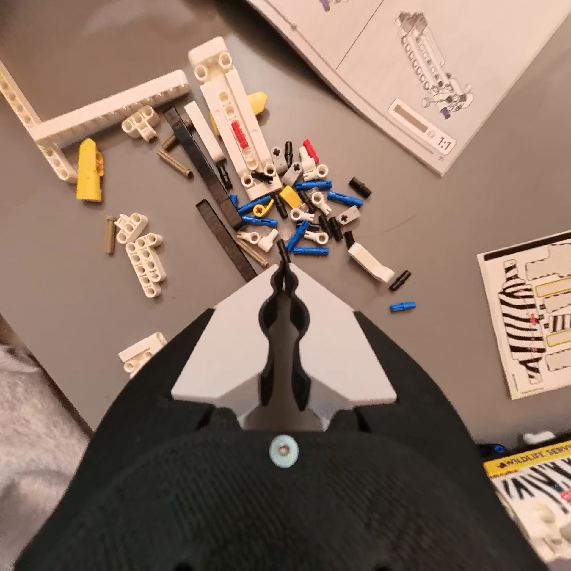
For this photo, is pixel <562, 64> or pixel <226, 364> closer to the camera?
Pixel <226, 364>

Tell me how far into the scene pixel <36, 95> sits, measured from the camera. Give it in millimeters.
Roughly 161 mm

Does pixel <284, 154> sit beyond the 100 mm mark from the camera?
Yes

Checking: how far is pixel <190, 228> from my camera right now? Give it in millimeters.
Roughly 167 mm

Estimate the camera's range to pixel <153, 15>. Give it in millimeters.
Roughly 155 mm

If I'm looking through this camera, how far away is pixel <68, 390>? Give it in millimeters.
Roughly 179 mm

